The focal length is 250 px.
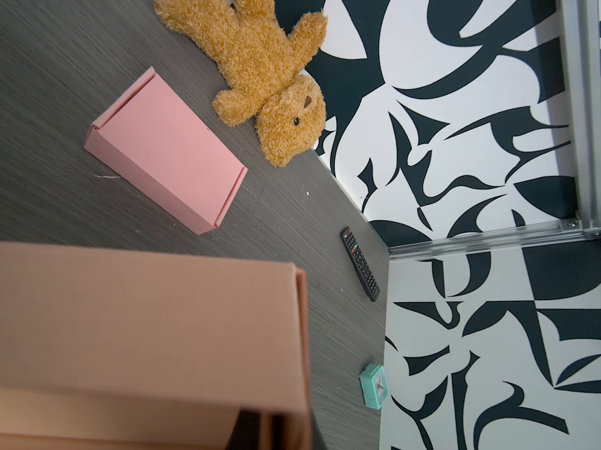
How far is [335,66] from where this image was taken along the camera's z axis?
1.605 feet

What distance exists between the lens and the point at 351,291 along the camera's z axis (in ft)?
1.936

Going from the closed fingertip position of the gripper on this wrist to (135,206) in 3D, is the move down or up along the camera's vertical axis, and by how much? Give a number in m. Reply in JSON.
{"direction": "up", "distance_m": 0.070}

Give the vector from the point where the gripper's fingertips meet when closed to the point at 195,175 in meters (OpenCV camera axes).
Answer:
(-0.114, -0.106, 0.195)

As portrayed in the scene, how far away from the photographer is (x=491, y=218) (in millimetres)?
686

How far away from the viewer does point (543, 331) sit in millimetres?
572

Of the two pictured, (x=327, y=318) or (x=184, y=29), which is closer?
(x=184, y=29)

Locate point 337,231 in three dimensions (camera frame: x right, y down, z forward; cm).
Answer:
(8.2, 1.5, 59.7)

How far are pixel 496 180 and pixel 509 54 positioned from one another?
25.5cm

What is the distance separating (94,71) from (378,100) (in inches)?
18.48

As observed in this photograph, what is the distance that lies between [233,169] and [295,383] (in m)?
0.302

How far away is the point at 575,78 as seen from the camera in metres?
0.425

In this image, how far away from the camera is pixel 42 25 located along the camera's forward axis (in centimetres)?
23.0

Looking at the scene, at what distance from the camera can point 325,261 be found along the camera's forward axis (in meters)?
0.531

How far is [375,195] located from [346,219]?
126 mm

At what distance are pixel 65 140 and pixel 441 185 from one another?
2.302ft

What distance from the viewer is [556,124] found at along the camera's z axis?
49.5cm

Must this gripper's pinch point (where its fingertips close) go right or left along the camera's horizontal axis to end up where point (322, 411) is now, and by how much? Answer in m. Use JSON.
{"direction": "right", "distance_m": 0.047}

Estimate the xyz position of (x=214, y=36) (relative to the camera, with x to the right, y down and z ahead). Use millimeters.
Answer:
(-120, -244, 339)

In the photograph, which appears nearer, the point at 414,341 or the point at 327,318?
the point at 327,318

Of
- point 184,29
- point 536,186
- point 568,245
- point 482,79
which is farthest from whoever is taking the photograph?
point 568,245

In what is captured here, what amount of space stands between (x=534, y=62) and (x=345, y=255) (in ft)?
1.417

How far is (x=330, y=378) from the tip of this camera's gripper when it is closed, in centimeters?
43.7

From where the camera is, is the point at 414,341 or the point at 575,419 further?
the point at 414,341

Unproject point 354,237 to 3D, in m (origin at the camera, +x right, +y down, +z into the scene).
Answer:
(0.126, 0.030, 0.623)

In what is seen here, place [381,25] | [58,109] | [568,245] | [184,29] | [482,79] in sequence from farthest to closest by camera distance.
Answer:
[568,245] → [482,79] → [381,25] → [184,29] → [58,109]

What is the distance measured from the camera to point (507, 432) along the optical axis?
20.29 inches
